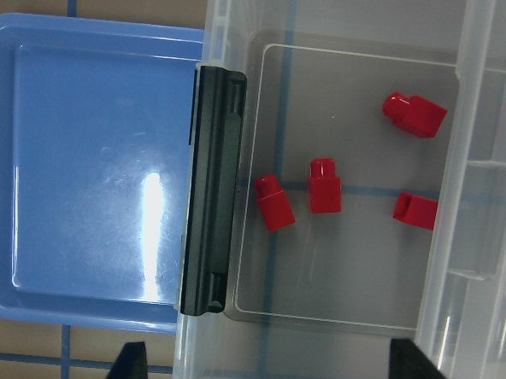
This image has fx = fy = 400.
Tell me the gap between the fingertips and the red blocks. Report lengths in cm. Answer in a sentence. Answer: The gap between the jaw tips and the red blocks is about 26.5 centimeters.
